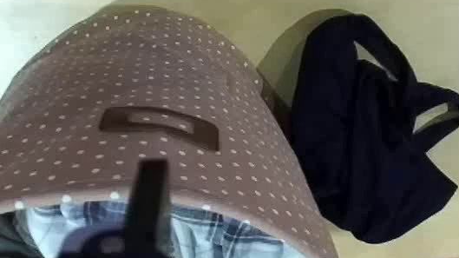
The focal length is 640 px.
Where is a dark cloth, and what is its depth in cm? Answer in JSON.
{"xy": [378, 182], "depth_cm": 75.9}
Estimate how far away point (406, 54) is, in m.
0.82
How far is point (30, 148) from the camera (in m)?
0.42
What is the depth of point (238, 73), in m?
0.69
